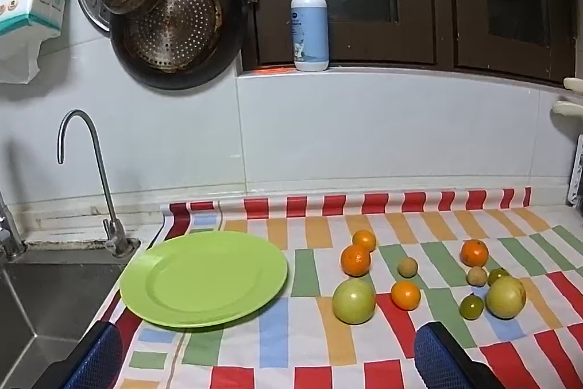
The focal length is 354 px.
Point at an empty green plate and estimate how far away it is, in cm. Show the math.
Position in the image: (203, 280)
Endpoints: (120, 293), (288, 266)
Size in pixels = √((288 - 120)² + (293 - 266)²) = 170 px
True size ≈ 21.7 cm
Depth = focal length × true size / size in pixels = 354 × 21.7 / 170 = 45.2 cm
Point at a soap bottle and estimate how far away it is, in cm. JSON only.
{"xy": [310, 23], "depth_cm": 49.4}
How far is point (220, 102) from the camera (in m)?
0.553
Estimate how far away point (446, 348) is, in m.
0.089
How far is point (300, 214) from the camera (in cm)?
61.1
